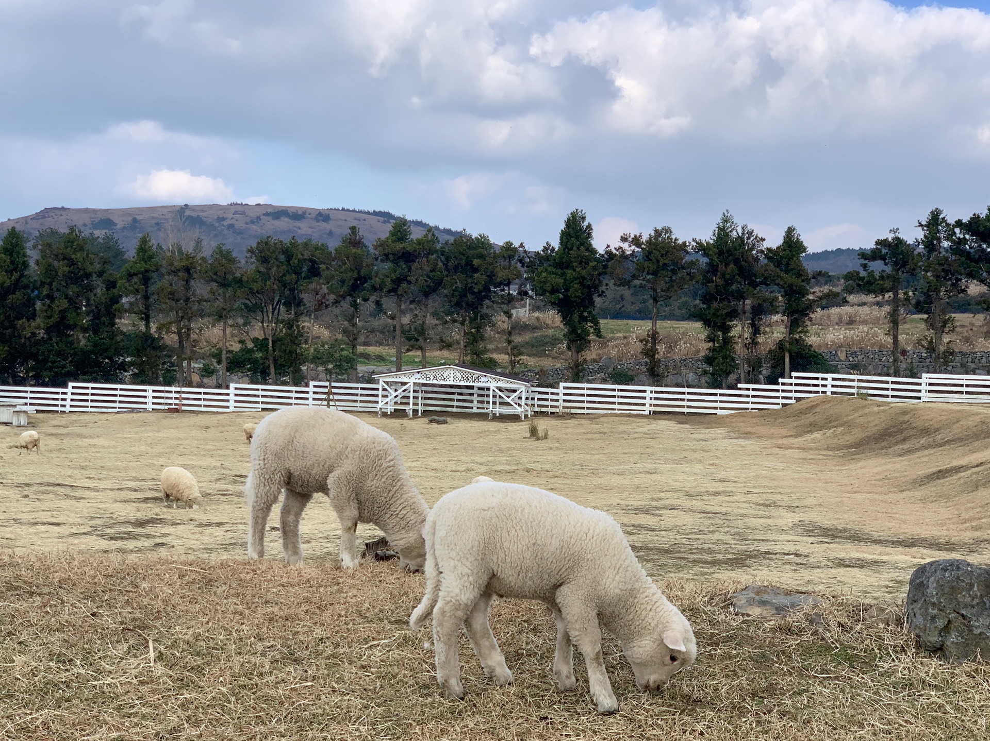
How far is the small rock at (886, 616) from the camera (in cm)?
623.4
